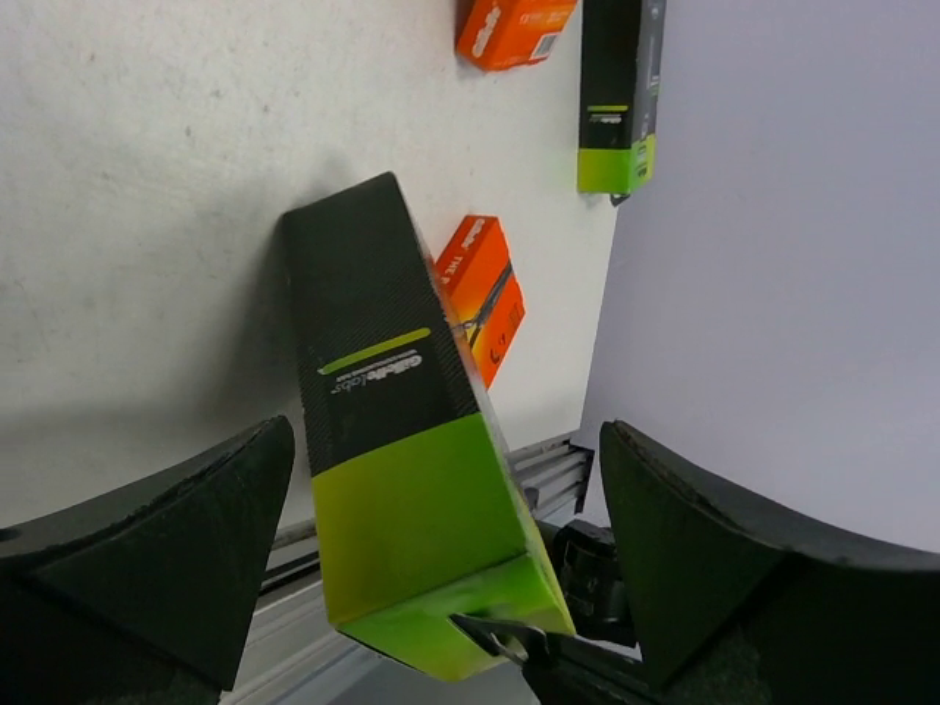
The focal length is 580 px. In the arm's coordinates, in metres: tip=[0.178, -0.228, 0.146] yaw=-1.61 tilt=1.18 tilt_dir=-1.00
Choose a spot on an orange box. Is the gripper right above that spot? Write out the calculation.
Orange box: at (475, 265)
Where the gripper would land: (128, 351)
Error right in the image ~ 0.218 m
Error up in the image ~ 0.001 m
Image right, in the arm's axes = (cos(yaw), sin(yaw)) = (cos(-1.61), sin(-1.61)) = (-0.039, -0.999)
Image up, in the arm's axes = (-sin(yaw), cos(yaw)) = (0.999, -0.039)
Move = error right * image right + error up * image up = 0.218 * (-0.039, -0.999) + 0.001 * (0.999, -0.039) = (-0.008, -0.218) m
Goal = tip + move = (0.178, -0.228) + (-0.008, -0.218) = (0.170, -0.446) m
Distance to move = sqrt((-0.008)**2 + (-0.218)**2) = 0.218 m
Lined up (within 0.02 m)? 0.218 >= 0.02, so no
